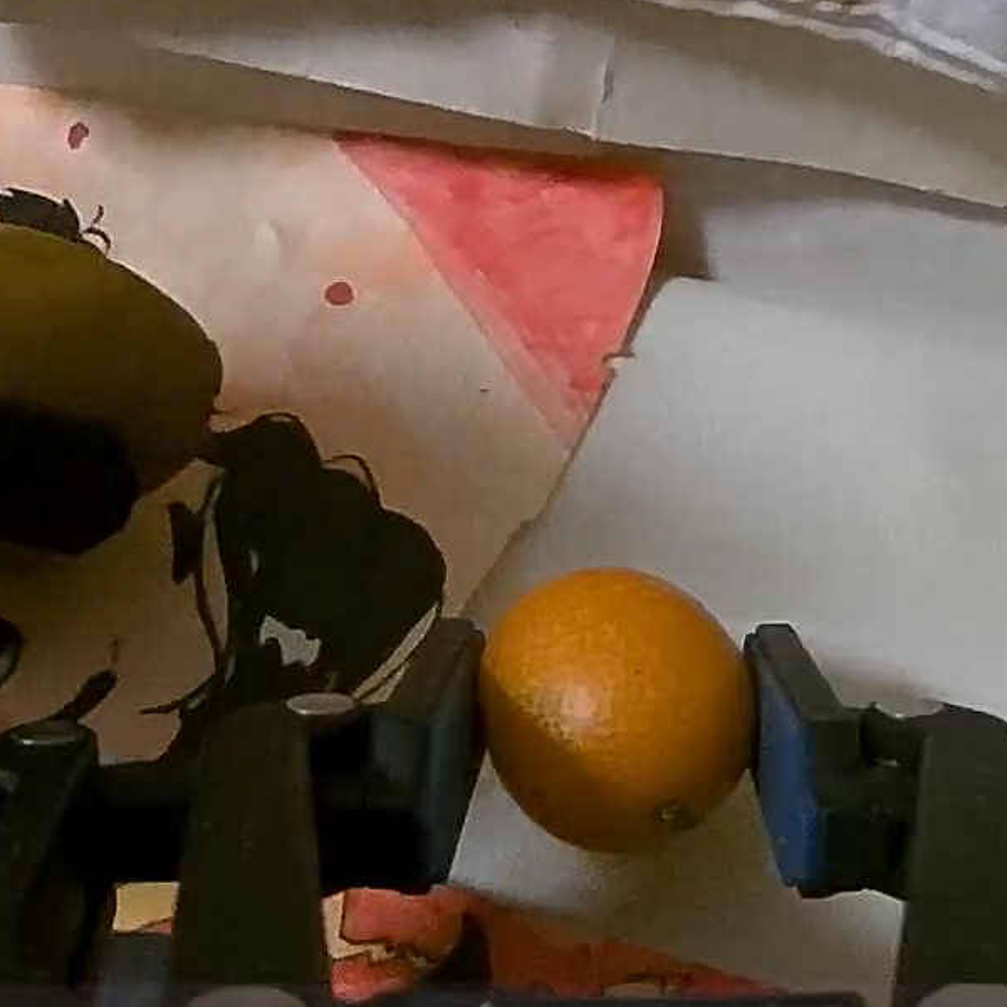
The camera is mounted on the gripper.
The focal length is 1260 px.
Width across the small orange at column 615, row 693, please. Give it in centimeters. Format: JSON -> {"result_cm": 2.9}
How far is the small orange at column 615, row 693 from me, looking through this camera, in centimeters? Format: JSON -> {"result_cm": 12.6}
